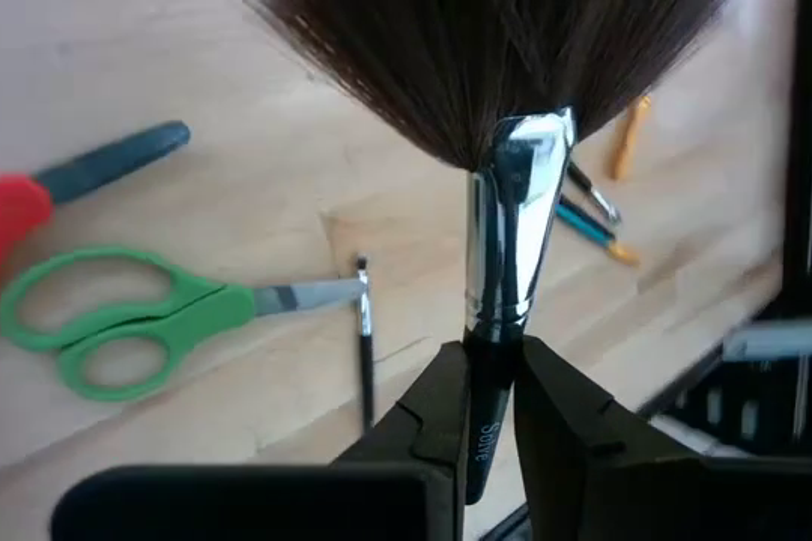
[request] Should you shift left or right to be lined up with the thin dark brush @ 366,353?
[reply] left
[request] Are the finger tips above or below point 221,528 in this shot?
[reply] above
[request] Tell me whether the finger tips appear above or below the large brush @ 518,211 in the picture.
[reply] below
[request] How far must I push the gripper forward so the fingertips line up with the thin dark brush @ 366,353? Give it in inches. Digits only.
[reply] 4.3
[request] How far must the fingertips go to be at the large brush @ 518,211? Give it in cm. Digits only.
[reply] 4.1
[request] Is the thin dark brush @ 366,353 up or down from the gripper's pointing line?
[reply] down
